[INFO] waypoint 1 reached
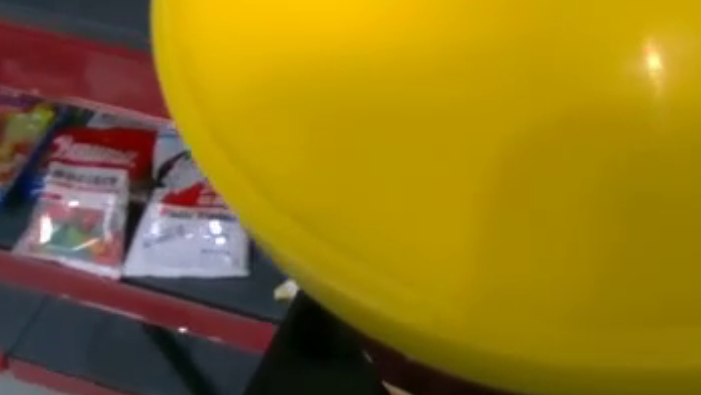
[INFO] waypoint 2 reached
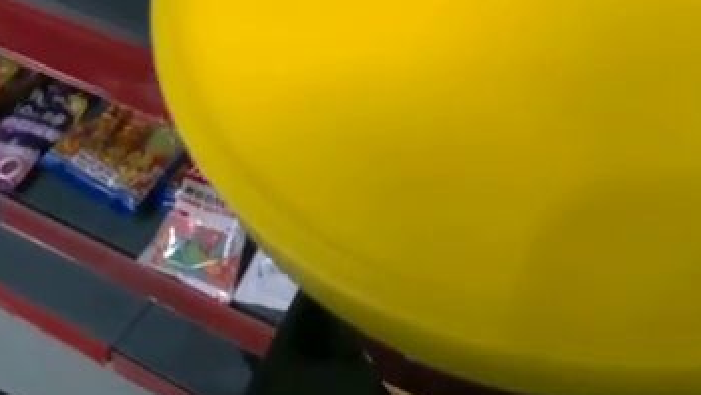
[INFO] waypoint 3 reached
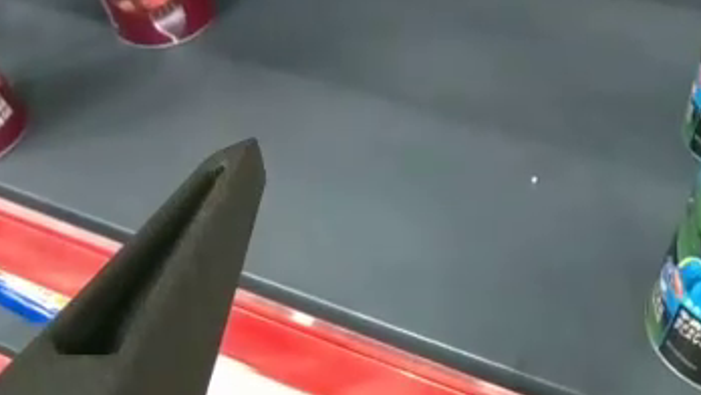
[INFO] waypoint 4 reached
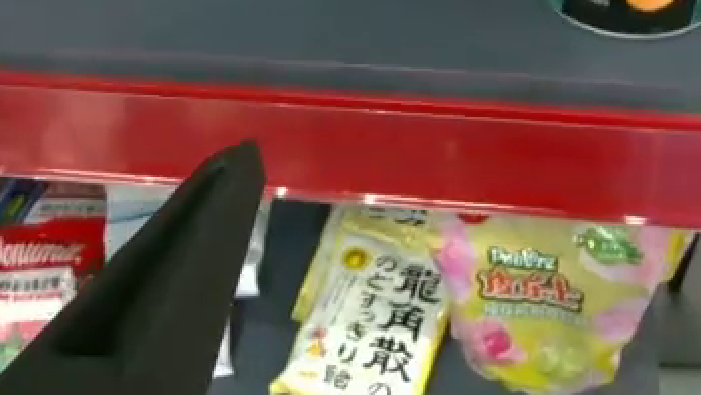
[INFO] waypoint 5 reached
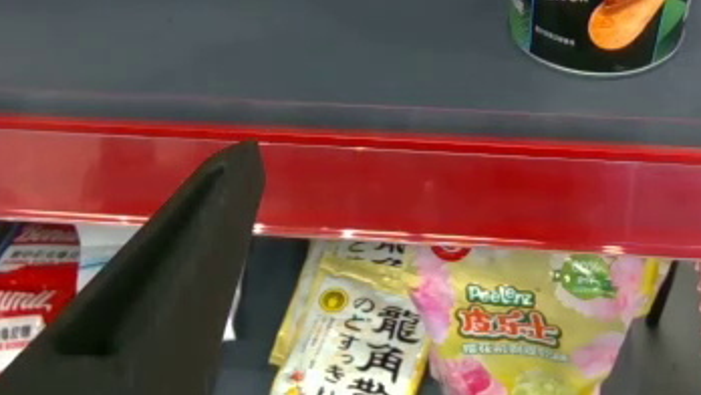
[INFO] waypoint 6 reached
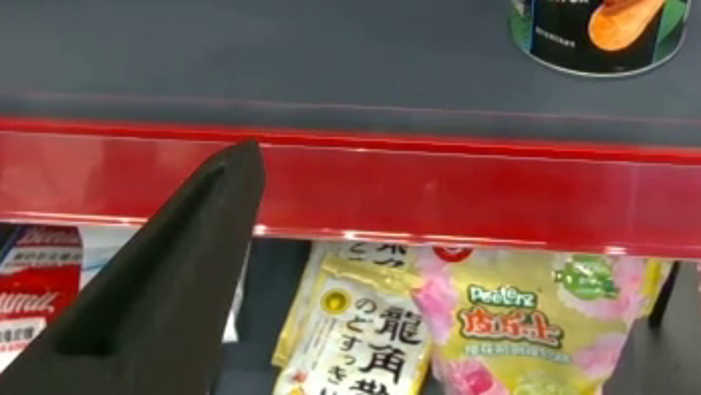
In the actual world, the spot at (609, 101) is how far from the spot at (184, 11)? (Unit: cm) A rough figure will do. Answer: 18 cm
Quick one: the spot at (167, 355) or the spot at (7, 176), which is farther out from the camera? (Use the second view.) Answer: the spot at (167, 355)
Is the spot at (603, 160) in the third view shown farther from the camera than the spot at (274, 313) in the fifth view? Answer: no
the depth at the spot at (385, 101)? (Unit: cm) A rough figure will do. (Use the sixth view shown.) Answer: 23 cm
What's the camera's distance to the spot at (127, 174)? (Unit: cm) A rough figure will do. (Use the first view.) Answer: 80 cm
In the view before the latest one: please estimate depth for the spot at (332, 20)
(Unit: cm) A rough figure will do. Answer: 27 cm
